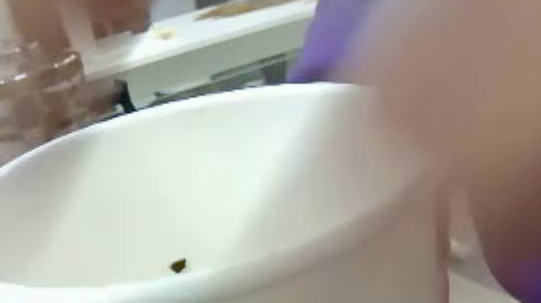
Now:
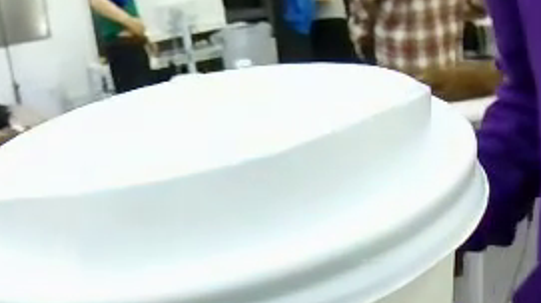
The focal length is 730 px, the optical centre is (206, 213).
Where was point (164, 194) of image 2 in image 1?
moved
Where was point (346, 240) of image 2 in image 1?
moved
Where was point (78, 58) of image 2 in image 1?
out of view
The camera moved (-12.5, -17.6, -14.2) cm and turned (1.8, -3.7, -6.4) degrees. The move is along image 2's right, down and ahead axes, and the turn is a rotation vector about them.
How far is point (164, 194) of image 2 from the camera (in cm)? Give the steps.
Same point in image 1: it moved, so can't triangulate
Estimated depth ~ 7.4 cm
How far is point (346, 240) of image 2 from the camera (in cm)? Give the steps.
Same point in image 1: it moved, so can't triangulate
Estimated depth ~ 7.5 cm
